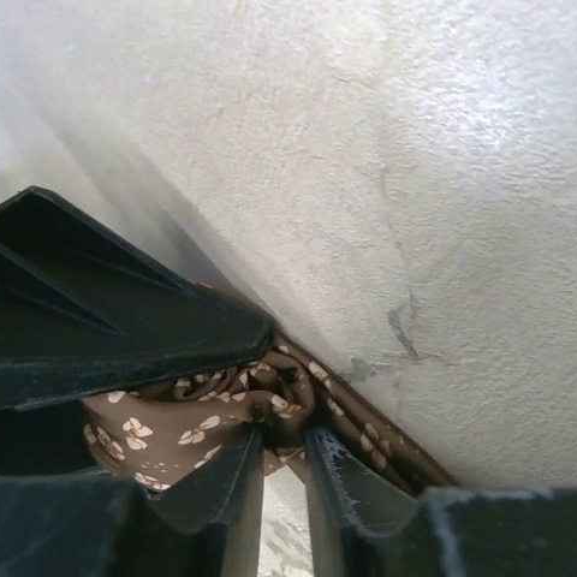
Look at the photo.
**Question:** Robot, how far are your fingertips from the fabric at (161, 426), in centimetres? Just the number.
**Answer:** 3.4

